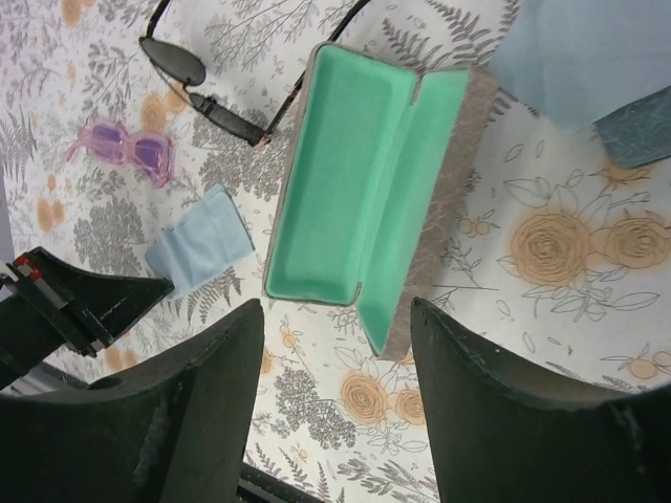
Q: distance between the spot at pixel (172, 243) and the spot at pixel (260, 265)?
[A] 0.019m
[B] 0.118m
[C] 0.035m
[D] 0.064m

B

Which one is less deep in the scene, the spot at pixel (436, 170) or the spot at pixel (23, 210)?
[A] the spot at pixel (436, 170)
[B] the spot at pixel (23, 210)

A

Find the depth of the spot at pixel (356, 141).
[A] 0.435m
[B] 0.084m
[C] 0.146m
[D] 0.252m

D

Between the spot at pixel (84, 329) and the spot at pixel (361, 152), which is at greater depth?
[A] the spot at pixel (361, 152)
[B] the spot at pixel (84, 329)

B

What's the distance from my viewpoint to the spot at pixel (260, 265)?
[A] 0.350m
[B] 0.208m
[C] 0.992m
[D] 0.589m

A

